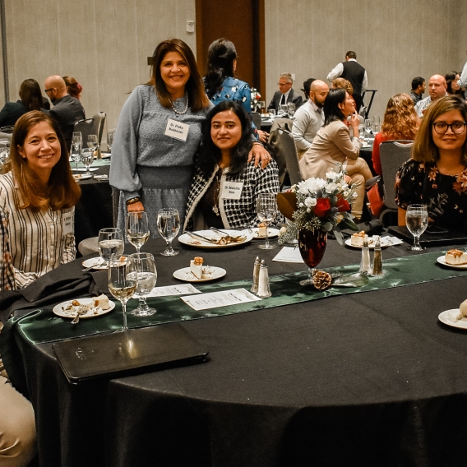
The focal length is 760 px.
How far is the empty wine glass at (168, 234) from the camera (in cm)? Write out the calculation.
Endpoints: (168, 209), (168, 256)
Real size ≈ 15.9 cm
Size in the image = 256 − 209 = 47 px
Depth = focal length × real size / size in the image = 760 × 15.9 / 47 = 257.1 cm
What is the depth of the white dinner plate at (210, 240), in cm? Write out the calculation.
Endpoints: (178, 240), (252, 238)
Real size ≈ 27.2 cm
Size in the image = √((252 − 178)² + (240 − 238)²) = 74 px
Depth = focal length × real size / size in the image = 760 × 27.2 / 74 = 279.4 cm
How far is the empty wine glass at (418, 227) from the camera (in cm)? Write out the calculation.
Endpoints: (417, 204), (417, 250)
Real size ≈ 15.3 cm
Size in the image = 250 − 204 = 46 px
Depth = focal length × real size / size in the image = 760 × 15.3 / 46 = 252.8 cm
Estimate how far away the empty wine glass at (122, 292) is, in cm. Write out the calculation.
Endpoints: (123, 256), (123, 330)
Real size ≈ 18.3 cm
Size in the image = 330 − 256 = 74 px
Depth = focal length × real size / size in the image = 760 × 18.3 / 74 = 187.9 cm
